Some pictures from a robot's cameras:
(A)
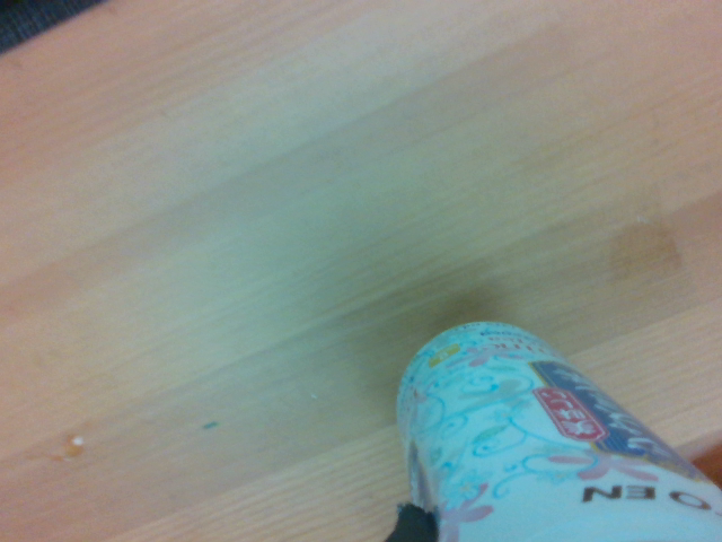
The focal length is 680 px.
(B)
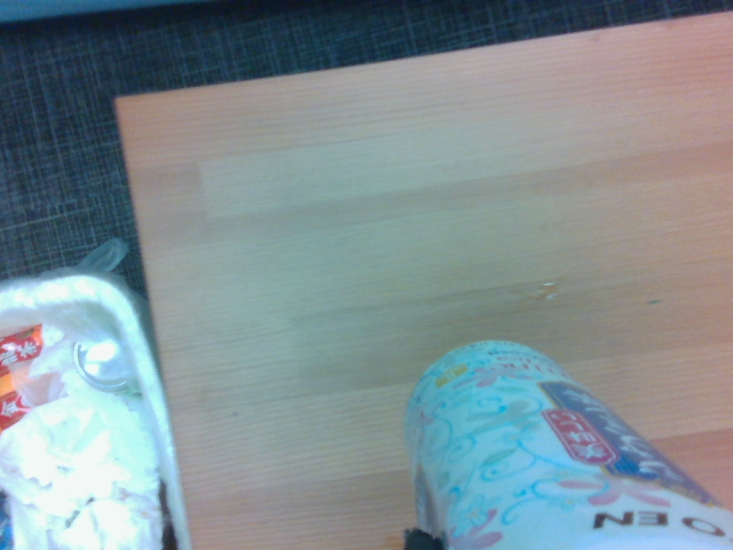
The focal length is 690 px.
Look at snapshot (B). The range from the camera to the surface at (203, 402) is 35.5 centimetres.
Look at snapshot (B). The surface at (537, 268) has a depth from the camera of 35.6 centimetres.
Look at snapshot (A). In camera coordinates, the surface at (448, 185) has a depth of 22.6 centimetres.
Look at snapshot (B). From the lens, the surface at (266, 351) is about 35.6 centimetres away.
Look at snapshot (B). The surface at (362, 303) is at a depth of 35.6 centimetres.
